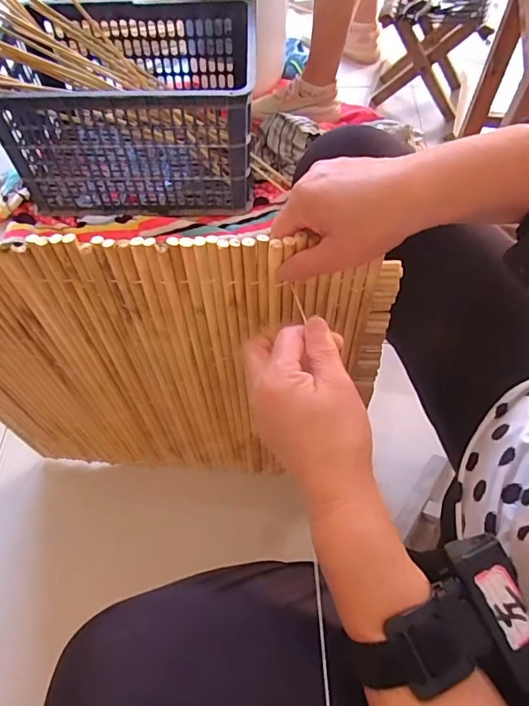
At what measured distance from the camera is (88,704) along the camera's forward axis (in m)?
0.256

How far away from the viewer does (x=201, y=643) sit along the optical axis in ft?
0.950

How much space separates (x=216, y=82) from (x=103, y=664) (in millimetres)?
1111

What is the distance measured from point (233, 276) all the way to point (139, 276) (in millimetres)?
76

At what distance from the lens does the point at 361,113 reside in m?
1.118

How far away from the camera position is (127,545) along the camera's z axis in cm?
78.4

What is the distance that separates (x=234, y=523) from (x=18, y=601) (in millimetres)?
357

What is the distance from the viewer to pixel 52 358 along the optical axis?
47.1 cm

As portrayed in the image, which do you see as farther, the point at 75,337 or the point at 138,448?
the point at 138,448

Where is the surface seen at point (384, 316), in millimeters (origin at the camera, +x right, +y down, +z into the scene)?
(109, -34, 427)

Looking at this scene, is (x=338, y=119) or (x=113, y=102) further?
(x=338, y=119)

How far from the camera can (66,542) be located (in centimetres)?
73.9

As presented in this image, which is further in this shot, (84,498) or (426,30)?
(426,30)

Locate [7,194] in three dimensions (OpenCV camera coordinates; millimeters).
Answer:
(-568, -352, 988)

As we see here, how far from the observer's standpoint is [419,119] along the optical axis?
3.824ft

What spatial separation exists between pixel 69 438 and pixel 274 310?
0.419 m

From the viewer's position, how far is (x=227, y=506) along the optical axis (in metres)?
0.862

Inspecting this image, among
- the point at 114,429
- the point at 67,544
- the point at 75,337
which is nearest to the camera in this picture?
the point at 75,337

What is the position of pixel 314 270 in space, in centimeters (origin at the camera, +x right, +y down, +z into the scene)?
(3.6, -6.0, 33.2)

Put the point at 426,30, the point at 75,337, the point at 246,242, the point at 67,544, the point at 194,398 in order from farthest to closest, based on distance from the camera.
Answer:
the point at 426,30, the point at 67,544, the point at 194,398, the point at 75,337, the point at 246,242

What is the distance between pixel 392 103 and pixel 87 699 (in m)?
1.300

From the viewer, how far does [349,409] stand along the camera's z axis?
0.938ft

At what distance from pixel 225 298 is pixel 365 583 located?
0.232 meters
